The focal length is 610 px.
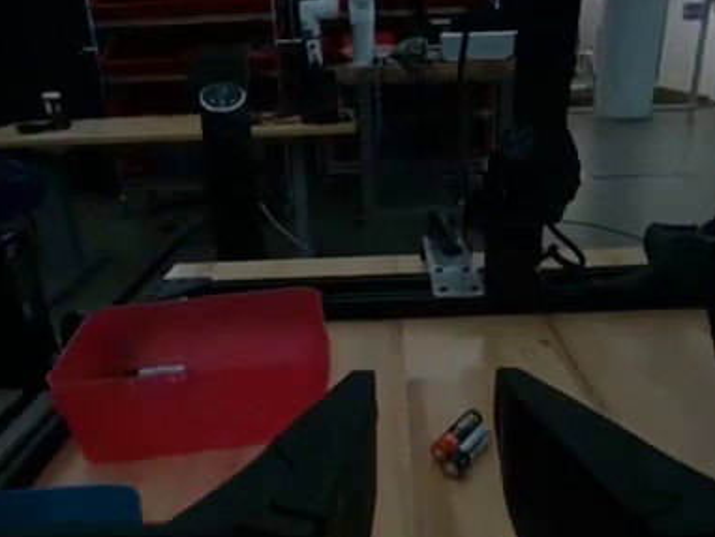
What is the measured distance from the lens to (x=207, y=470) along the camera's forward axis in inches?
15.78

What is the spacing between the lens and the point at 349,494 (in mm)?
71

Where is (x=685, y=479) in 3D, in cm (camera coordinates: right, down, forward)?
(3.6, 2.3, 6.3)

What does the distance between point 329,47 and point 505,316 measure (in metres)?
2.257

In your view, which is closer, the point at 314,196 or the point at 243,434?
the point at 243,434

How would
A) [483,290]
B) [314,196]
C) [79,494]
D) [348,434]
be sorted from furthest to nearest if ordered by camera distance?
1. [314,196]
2. [483,290]
3. [79,494]
4. [348,434]

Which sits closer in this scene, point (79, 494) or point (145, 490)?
point (79, 494)

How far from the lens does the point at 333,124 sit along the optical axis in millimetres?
2651

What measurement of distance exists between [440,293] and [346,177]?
2764mm

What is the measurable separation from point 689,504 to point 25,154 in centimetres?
339.7

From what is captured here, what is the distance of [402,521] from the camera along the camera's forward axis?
1.138 feet

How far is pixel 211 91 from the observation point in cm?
161.5

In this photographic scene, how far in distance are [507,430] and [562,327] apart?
0.502m

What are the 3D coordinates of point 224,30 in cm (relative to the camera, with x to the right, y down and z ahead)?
(-77.1, -137.9, 362.5)

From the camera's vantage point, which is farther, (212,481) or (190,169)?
(190,169)

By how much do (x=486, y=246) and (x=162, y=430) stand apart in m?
0.338

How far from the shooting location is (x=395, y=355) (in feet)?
1.750

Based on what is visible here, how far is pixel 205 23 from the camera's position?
3.560 metres

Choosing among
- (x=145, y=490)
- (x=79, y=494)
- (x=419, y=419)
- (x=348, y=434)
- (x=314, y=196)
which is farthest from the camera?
(x=314, y=196)

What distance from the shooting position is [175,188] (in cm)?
370.7

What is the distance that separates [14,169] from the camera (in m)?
2.818

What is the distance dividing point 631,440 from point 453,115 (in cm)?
300.0

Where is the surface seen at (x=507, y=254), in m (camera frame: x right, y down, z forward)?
(0.144, -0.013, 0.577)
